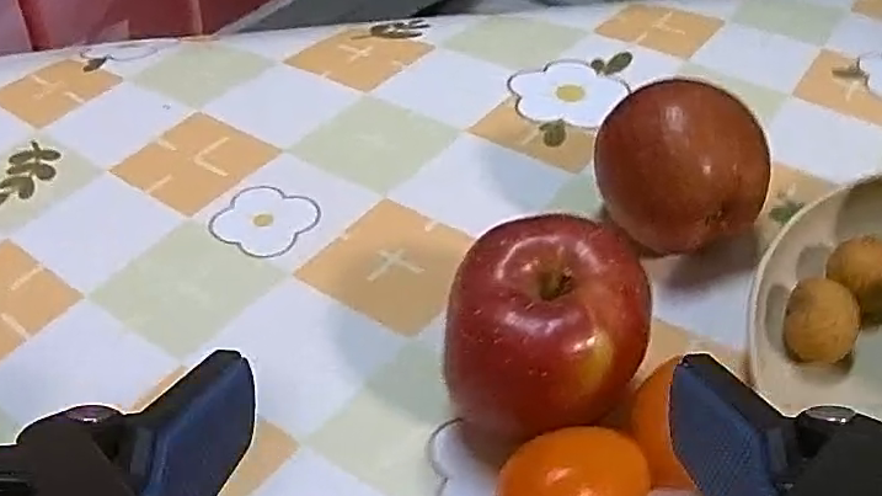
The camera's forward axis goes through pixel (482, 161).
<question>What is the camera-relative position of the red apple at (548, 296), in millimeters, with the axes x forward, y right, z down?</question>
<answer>(254, 25, 40)</answer>
